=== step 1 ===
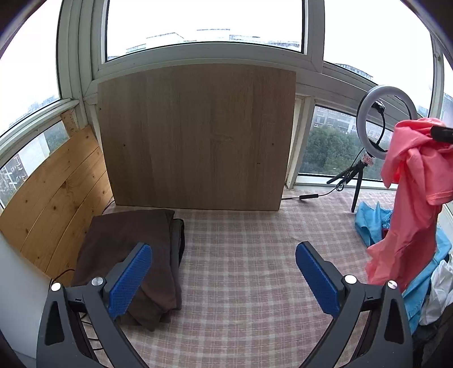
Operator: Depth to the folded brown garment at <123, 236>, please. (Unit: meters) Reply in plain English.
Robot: The folded brown garment at <123, 236> has a depth from the camera of 0.369 metres.
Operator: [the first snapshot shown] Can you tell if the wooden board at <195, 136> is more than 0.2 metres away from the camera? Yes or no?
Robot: yes
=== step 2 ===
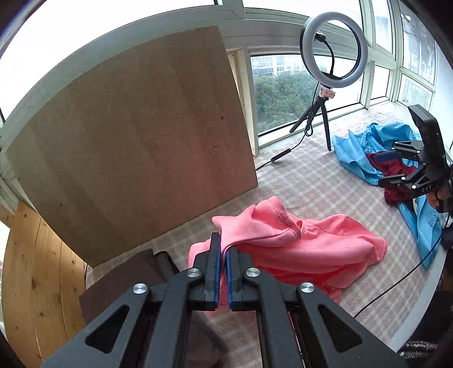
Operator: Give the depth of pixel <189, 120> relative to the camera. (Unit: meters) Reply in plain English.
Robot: Pixel <189, 120> sits 0.270 metres from the camera.
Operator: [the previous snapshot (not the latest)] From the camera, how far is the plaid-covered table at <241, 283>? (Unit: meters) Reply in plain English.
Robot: From the lens, the plaid-covered table at <241, 283> is about 0.336 metres away.
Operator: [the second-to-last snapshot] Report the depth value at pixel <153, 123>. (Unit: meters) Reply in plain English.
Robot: The z-distance from the camera to pixel <153, 123> is 0.386 metres.
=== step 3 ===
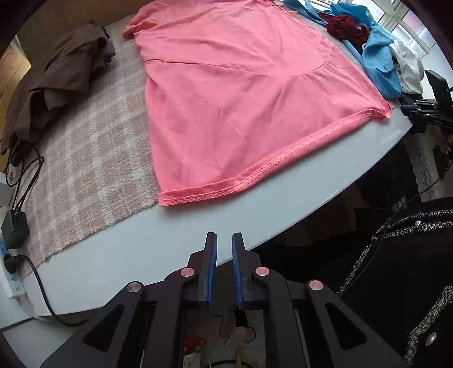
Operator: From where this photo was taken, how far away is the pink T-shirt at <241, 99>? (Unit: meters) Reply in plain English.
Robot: In camera coordinates, the pink T-shirt at <241, 99> has a depth of 0.172 metres.
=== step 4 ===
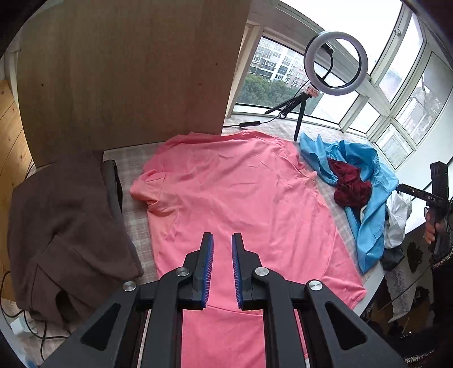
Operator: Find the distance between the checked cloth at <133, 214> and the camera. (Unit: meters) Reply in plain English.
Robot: The depth of the checked cloth at <133, 214> is 0.273 metres.
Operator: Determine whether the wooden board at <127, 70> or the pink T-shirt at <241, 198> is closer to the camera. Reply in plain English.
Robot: Of the wooden board at <127, 70> and the pink T-shirt at <241, 198>, the lower depth value goes to the wooden board.
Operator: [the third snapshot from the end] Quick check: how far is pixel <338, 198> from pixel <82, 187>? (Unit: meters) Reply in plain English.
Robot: A string stretched from pixel <338, 198> to pixel <82, 187> would measure 0.552 metres.
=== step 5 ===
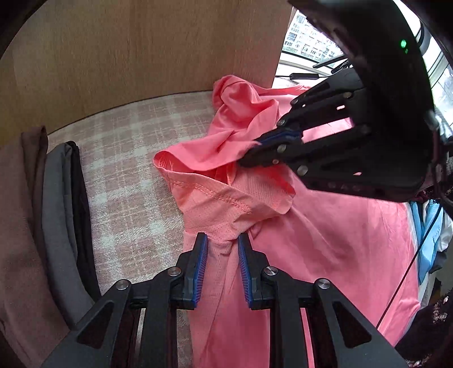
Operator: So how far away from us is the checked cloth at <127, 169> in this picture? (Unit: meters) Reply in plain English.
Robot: Relative to the camera, the checked cloth at <127, 169> sits at a depth of 0.135 metres.
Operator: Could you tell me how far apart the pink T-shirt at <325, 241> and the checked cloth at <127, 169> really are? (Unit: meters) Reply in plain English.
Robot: Straight-line distance, the pink T-shirt at <325, 241> to the checked cloth at <127, 169>: 0.190 metres.
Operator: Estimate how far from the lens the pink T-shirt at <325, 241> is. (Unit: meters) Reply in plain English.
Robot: Relative to the camera, the pink T-shirt at <325, 241> sits at a depth of 0.138 metres.
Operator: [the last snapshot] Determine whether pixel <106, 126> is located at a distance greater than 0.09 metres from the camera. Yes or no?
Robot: yes
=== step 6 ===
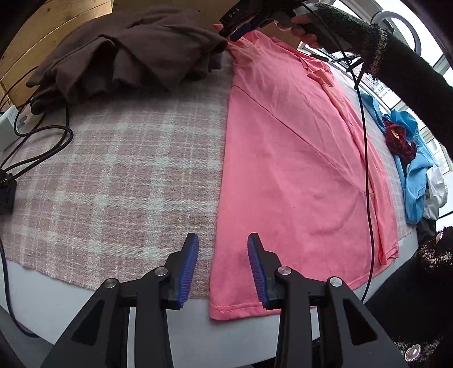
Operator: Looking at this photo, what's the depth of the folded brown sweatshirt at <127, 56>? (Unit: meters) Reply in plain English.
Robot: Measured from the camera, the folded brown sweatshirt at <127, 56> is 0.124 metres away.
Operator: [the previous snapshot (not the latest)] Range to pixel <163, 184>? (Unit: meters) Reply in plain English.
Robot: Relative to the camera, pixel <163, 184> sits at a depth of 0.137 metres.
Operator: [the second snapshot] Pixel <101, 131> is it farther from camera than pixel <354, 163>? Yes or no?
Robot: no
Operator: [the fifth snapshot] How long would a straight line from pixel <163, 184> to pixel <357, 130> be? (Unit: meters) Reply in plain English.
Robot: distance from pixel <163, 184> to pixel <357, 130> is roughly 0.139 metres
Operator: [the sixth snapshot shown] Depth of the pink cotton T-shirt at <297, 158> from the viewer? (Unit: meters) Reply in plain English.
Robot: The camera sees the pink cotton T-shirt at <297, 158> at a depth of 0.178 metres.
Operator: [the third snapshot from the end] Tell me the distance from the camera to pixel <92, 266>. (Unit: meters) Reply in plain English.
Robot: The distance from the camera to pixel <92, 266> comes out to 0.151 metres.
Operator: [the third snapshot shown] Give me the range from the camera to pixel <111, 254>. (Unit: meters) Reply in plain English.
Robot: Measured from the camera, pixel <111, 254> is 0.134 metres away.
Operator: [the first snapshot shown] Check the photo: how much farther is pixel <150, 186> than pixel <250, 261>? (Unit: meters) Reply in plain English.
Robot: The front-to-back separation from pixel <250, 261> back to pixel <150, 186> is 0.118 metres.
